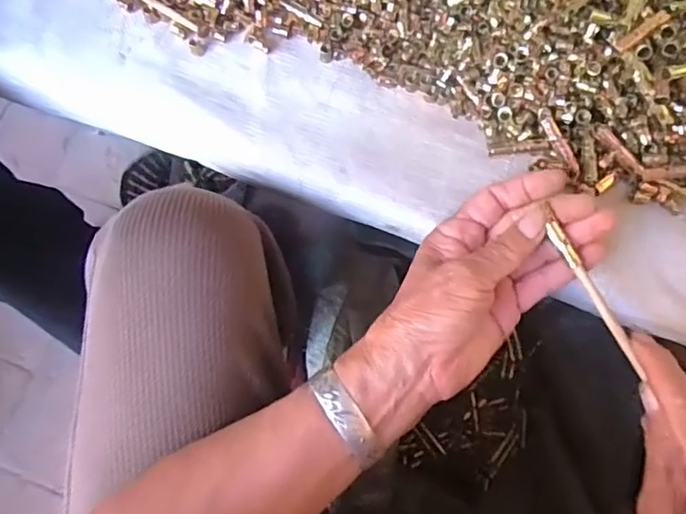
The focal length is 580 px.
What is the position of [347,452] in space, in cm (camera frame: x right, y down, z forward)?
(0.3, 10.1, 31.1)

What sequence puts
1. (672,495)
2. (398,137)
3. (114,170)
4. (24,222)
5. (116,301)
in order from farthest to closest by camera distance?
(114,170), (24,222), (398,137), (116,301), (672,495)

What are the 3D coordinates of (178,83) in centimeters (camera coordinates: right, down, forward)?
(-11.3, -12.0, 39.3)

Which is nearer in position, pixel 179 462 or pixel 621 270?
pixel 179 462

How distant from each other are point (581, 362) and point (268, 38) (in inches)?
15.93

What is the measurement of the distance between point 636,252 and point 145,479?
0.313 meters

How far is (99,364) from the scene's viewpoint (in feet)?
1.111

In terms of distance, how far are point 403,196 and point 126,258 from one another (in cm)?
17.5

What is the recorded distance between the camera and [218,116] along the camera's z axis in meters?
0.383

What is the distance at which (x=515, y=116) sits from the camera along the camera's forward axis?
37.7 centimetres

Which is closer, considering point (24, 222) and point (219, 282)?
point (219, 282)

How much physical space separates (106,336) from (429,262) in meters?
0.190

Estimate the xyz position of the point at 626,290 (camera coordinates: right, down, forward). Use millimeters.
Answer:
(179, 20, 362)

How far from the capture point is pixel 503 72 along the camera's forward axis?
1.241ft

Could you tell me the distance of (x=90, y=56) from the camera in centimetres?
39.6

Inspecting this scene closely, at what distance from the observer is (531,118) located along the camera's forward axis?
0.374 meters

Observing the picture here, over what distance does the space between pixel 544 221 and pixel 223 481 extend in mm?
221

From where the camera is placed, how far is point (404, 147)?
37.7 cm

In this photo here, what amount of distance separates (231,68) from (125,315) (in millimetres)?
182

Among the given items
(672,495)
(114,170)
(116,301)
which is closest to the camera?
(672,495)

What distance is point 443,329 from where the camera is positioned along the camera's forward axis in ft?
1.022

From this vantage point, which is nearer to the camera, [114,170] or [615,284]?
[615,284]

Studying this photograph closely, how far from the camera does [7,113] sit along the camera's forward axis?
826 millimetres
